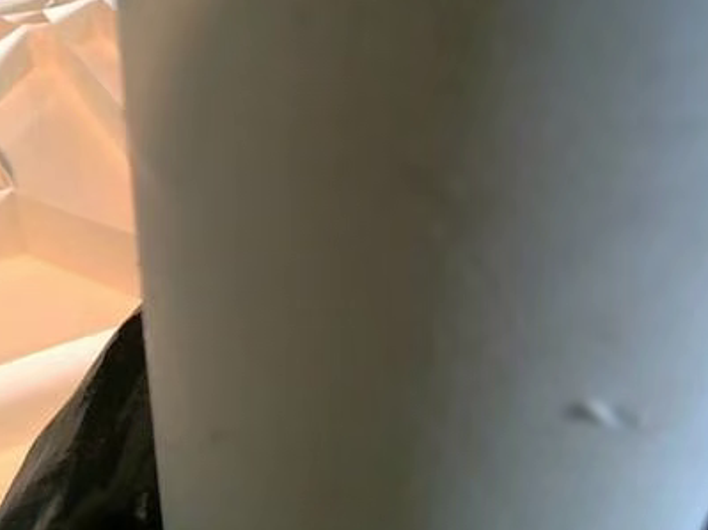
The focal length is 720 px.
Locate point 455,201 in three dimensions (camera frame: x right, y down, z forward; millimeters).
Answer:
(7, -5, 50)

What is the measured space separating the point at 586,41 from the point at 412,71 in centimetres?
1.1

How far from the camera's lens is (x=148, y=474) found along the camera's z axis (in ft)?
0.201

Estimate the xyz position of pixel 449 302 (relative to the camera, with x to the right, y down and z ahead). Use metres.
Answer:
(0.007, 0.003, 0.053)

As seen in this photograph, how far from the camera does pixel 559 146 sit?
0.049m

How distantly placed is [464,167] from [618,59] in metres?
0.012

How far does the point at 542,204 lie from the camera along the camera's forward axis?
51 millimetres

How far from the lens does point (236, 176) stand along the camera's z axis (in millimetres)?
53

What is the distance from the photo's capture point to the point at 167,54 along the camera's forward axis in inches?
2.11

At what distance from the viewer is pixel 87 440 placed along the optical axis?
2.48 inches

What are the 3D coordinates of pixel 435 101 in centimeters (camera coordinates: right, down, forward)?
(0.5, -1.1, 4.8)

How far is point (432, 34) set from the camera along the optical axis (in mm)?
46

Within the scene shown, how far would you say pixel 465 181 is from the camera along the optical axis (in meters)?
0.050

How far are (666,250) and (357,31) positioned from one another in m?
0.027

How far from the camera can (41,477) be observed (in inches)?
2.41
